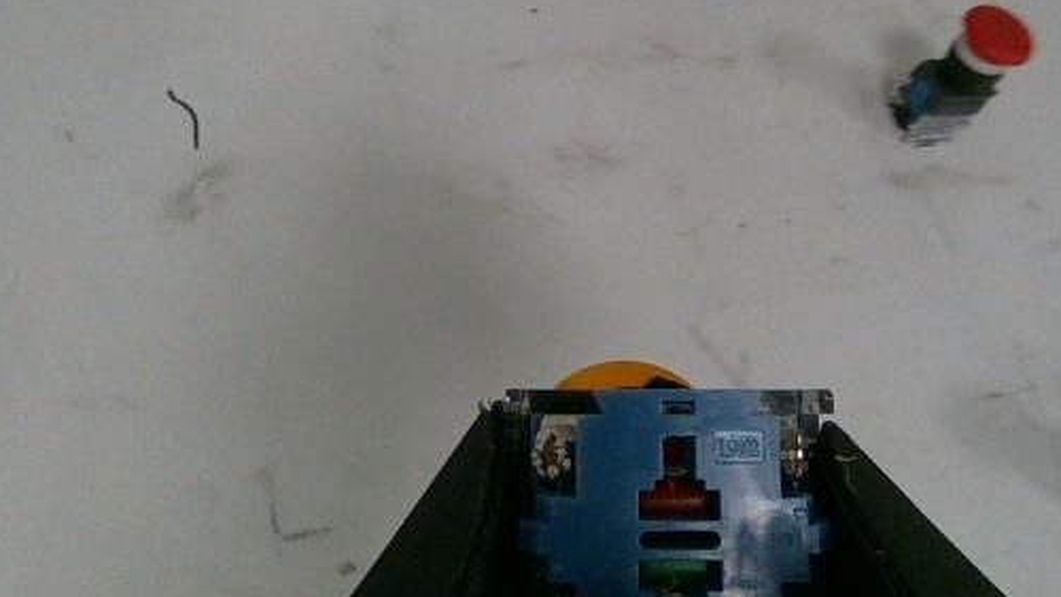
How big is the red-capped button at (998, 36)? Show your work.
True size ≈ 3.6 cm
Edge pixels: (963, 19), (1030, 53)
Size in the image = √((1030 − 963)² + (53 − 19)²) = 75 px
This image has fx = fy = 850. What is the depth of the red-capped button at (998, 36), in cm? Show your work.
Distance from the camera = focal length × true size / size in the image = 850 × 3.6 / 75 = 40.8 cm
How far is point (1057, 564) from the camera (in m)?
0.367
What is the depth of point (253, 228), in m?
0.362
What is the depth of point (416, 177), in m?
0.392
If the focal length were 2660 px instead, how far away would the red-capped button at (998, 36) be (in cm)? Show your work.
Distance from the camera = focal length × true size / size in the image = 2660 × 3.6 / 75 = 127.7 cm
